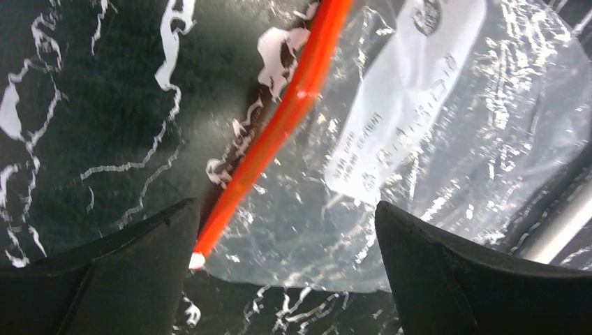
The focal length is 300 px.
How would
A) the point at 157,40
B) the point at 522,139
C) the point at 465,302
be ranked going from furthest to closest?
1. the point at 522,139
2. the point at 157,40
3. the point at 465,302

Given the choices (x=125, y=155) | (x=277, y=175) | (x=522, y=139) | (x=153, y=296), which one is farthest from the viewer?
(x=522, y=139)

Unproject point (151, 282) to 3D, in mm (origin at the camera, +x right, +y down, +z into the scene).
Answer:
(-46, 37, 98)

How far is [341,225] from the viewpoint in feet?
0.841

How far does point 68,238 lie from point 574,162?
1.573ft

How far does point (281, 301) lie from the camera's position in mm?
288

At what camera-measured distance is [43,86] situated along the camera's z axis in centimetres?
13.6

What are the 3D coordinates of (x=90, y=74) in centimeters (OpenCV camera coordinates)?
(-9.4, -4.5, 14.0)

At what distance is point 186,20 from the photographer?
0.141 meters

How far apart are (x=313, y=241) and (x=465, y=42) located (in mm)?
181

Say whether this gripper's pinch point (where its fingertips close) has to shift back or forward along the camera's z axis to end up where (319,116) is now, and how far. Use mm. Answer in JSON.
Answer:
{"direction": "forward", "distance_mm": 37}

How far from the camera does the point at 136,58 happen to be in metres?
0.142

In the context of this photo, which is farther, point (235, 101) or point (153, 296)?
point (235, 101)

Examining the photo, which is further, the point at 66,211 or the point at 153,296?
the point at 66,211

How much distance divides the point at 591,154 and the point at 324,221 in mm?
327

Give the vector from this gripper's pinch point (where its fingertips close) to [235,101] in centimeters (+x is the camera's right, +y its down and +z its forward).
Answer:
(-2.8, -5.6, 2.0)

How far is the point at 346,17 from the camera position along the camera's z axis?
0.158 meters

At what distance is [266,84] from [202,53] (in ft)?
0.124

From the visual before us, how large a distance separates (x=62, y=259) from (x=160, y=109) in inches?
3.91

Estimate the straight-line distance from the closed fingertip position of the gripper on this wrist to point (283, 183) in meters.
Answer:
0.063

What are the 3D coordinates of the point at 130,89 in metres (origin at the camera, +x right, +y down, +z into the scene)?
(-0.079, -0.040, 0.149)

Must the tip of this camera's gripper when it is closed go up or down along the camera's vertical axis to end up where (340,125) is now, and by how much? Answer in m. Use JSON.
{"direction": "up", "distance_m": 0.047}

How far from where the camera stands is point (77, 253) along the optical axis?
80 mm

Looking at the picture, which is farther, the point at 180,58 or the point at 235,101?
the point at 235,101

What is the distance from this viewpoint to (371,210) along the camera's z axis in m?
0.259

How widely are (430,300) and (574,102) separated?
282 millimetres

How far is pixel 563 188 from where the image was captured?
0.357 meters
